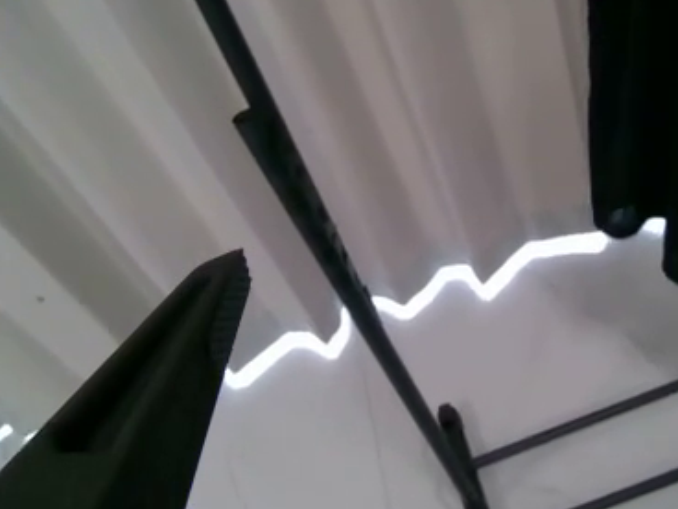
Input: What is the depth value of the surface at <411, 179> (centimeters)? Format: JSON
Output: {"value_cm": 118.6}
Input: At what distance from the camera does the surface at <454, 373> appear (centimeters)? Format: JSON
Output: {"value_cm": 111.8}
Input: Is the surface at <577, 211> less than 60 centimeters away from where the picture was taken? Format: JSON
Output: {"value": false}
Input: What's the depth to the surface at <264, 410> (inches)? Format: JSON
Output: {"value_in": 48.2}
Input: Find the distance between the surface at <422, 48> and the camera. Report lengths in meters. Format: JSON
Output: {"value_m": 1.017}
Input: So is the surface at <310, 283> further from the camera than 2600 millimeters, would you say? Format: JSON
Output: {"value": false}
